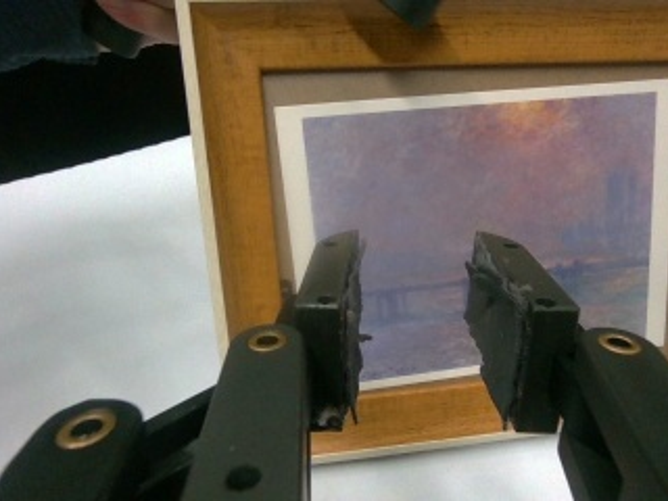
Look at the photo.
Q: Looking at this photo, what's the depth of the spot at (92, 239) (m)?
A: 0.377 metres.
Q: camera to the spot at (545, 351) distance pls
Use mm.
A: 69 millimetres.
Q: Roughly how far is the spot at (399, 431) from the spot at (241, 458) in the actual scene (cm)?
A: 18.1 centimetres.
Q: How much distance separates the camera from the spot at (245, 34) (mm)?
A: 175 millimetres.
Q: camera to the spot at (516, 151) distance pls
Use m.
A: 0.194 metres.
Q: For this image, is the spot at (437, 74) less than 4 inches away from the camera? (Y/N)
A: N.
